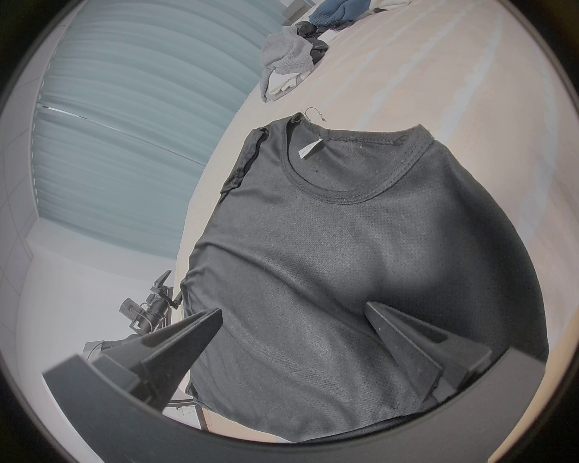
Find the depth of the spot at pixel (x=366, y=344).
2.9 in
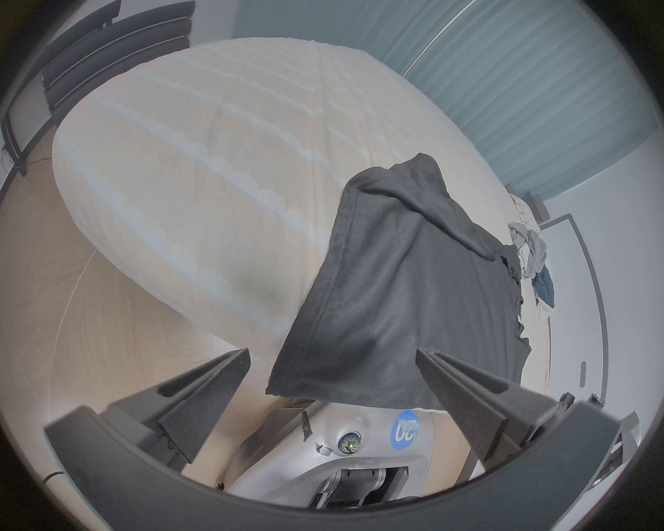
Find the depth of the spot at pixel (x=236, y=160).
5.2 in
